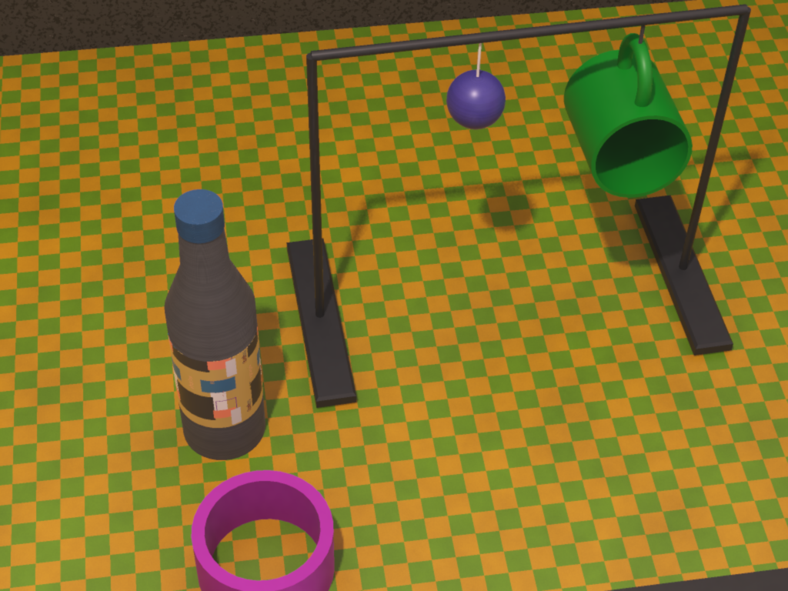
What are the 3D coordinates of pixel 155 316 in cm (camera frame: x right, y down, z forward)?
(-18.4, 1.6, 116.8)

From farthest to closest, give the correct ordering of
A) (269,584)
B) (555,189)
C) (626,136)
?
(555,189)
(626,136)
(269,584)

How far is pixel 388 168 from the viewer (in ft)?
4.194

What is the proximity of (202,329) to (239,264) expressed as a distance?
236 millimetres

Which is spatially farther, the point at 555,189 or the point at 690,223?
the point at 555,189

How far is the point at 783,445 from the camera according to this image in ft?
3.607

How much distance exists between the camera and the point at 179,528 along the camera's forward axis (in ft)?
3.430

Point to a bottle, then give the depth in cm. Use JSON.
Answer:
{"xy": [213, 336], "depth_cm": 97.7}

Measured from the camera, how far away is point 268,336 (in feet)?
3.797

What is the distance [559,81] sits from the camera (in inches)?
53.29

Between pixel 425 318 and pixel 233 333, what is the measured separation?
9.04 inches

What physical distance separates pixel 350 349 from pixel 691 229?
0.909 feet

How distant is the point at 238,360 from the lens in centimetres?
100.4

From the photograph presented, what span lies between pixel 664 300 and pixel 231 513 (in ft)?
1.274

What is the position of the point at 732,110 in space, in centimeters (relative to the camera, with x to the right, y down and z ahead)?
(29.9, -16.3, 133.2)

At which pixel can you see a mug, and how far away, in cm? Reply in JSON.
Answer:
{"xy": [618, 104], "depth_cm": 102.2}

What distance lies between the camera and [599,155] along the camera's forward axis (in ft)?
3.540

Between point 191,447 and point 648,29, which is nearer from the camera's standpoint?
point 191,447

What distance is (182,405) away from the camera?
1053mm
